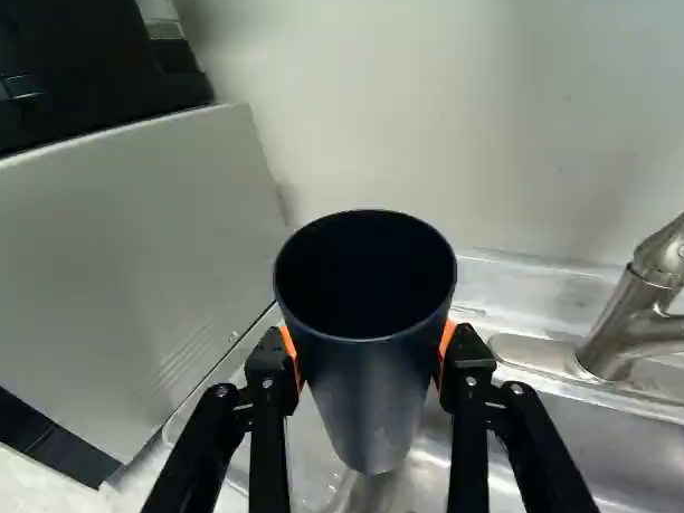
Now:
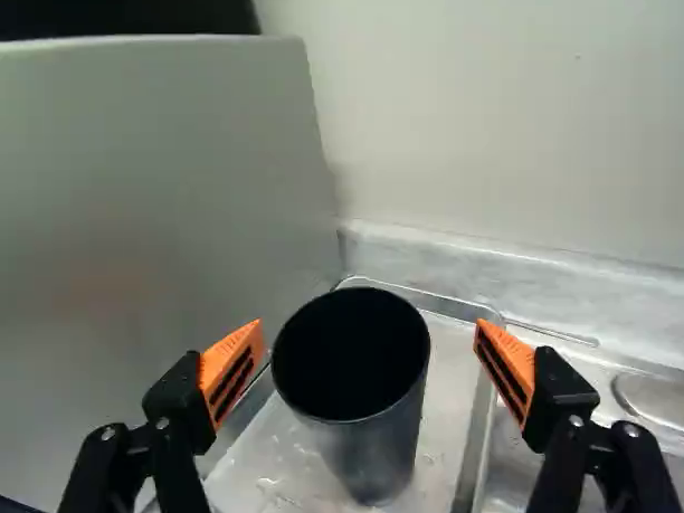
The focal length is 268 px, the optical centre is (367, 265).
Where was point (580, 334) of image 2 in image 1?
[473, 307]
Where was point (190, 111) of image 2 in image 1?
[163, 168]
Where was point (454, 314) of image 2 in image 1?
hidden
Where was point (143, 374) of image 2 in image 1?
[139, 349]
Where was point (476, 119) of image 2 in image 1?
[382, 152]
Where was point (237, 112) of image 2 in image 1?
[196, 162]
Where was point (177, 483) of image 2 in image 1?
on the gripper
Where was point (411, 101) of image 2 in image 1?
[335, 138]
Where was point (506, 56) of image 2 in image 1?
[394, 110]
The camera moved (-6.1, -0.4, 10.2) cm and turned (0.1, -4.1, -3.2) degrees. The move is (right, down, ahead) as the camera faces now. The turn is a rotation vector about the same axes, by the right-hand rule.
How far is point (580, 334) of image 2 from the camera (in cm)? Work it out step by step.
In image 1: (473, 307)
Lens distortion: small
Without the rotation = (473, 307) rotated by (-0.1, 4.1, 3.2) degrees = (493, 315)
Parallax in x = 493 − 580 = -87 px
Pixels from centre = 493 − 367 = 126 px
Depth = (focal length × move right − pixels from centre × move ahead) ÷ parallax = (268 × (-6.1) − 126 × 10.2) ÷ (-87) = (-1634.8 − 1285.2) ÷ (-87) = -2920 ÷ (-87) = 33.6 cm
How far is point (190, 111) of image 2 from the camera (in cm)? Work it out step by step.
In image 1: (163, 168)
Lens distortion: small
Without the rotation = (163, 168) rotated by (-0.1, 4.1, 3.2) degrees = (197, 163)
Parallax in y = 163 − 111 = 52 px
Pixels from centre = 163 − 265 = -102 px
Depth = (focal length × move down − pixels from centre × move ahead) ÷ parallax = (268 × (-0.4) − (-102) × 10.2) ÷ 52 = (-107.2 − (-1040.4)) ÷ 52 = 933.2 ÷ 52 = 17.9 cm
